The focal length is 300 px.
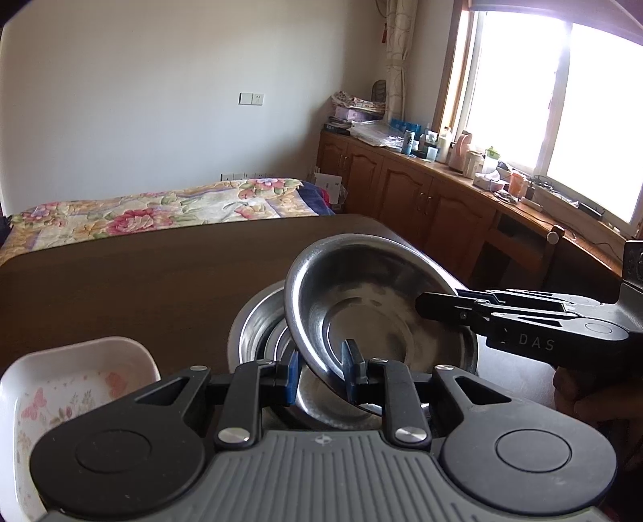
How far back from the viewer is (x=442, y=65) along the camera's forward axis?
1.513 m

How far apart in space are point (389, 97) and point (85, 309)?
2224mm

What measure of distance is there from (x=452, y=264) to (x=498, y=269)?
27.3 cm

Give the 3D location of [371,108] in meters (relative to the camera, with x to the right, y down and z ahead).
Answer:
(0.346, -1.251, 1.924)

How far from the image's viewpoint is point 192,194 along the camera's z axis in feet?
4.041

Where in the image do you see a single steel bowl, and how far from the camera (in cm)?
[362, 305], 20.7 cm

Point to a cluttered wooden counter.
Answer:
(462,176)

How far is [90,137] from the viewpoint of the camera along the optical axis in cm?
134.7

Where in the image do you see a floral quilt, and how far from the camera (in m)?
[161, 208], 1.078 m

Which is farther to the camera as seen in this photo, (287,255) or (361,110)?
(361,110)

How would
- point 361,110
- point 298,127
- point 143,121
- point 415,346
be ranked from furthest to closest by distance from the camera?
point 298,127
point 361,110
point 143,121
point 415,346

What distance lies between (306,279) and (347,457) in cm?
12.5

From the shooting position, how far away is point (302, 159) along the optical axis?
2.269 meters

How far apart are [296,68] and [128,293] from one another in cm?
217.4

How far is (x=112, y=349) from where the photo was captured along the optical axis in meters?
0.179

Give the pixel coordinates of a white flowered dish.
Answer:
(72, 386)

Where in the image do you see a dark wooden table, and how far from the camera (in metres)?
[141,272], 0.314 metres

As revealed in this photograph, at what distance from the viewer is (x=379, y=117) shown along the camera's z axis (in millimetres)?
1996

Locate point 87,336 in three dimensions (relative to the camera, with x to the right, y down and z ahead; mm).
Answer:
(-231, 56, 219)

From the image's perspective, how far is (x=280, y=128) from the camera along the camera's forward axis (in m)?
2.030

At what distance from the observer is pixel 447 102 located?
1.605m

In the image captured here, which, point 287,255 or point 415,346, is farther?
point 287,255
